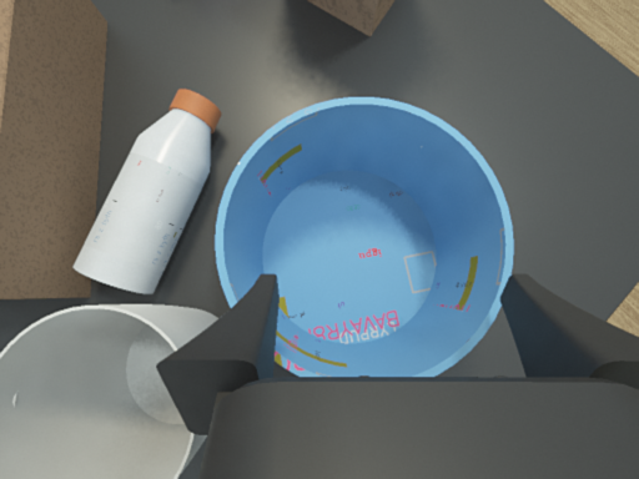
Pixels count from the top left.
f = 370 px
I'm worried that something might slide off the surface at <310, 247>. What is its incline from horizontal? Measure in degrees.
around 0 deg
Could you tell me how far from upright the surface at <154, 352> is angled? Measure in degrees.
around 90 deg
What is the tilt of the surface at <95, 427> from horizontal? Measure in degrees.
around 87 deg
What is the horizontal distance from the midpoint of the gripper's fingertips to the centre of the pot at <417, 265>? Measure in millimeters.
around 25 mm
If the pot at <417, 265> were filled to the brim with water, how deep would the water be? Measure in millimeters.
around 79 mm
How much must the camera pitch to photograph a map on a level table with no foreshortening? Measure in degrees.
around 8 deg
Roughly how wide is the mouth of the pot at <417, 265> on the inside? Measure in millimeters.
around 131 mm
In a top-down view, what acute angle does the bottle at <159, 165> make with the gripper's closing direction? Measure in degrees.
around 68 deg
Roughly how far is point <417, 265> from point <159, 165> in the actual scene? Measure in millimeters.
around 174 mm
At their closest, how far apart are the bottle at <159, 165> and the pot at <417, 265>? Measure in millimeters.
around 40 mm
